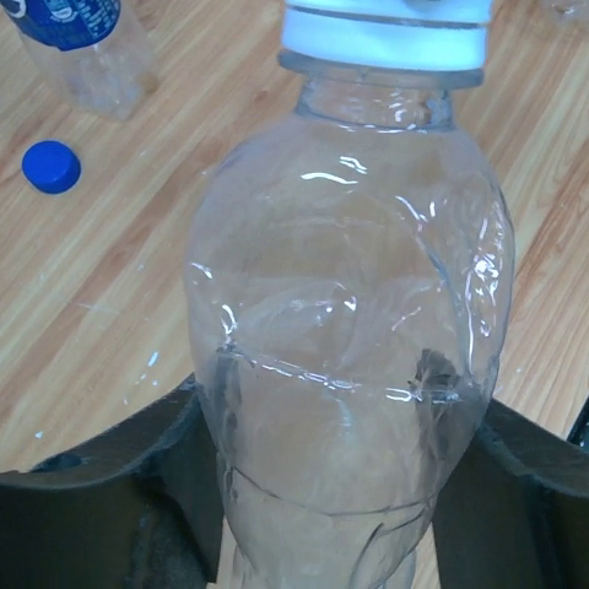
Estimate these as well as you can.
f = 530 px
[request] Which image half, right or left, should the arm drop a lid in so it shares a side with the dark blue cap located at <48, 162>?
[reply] Left
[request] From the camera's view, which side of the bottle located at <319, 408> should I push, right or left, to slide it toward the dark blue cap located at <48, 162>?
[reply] Right
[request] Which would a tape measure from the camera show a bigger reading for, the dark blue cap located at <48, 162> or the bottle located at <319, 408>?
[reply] The dark blue cap
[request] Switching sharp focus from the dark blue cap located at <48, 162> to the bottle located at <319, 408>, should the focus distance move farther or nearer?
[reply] Nearer
